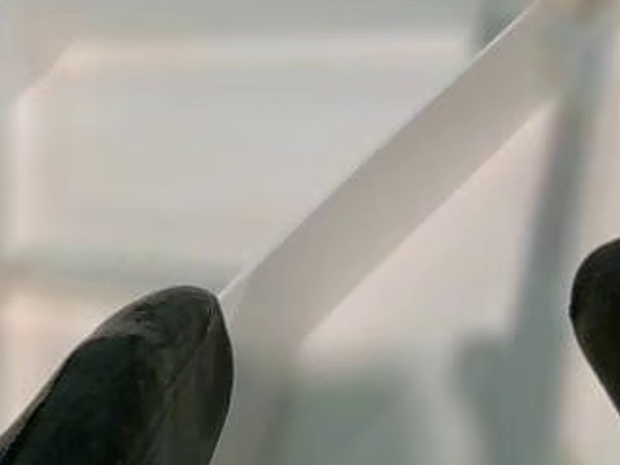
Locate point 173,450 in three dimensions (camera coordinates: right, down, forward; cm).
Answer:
(-1.4, 2.2, 7.9)

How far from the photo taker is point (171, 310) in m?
0.089

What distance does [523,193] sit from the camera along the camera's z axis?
0.183 m

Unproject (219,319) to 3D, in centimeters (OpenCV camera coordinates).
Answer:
(-1.1, 1.1, 9.6)

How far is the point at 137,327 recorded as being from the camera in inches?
3.31

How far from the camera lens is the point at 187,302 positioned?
93mm

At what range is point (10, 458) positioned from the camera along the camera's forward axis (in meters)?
0.067

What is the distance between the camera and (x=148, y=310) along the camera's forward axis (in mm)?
90

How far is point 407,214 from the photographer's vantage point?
17.5 centimetres

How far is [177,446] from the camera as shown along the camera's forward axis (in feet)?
0.260

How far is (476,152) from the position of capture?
0.600 feet

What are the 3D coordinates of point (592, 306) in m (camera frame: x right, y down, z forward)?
(0.035, 0.009, 0.096)
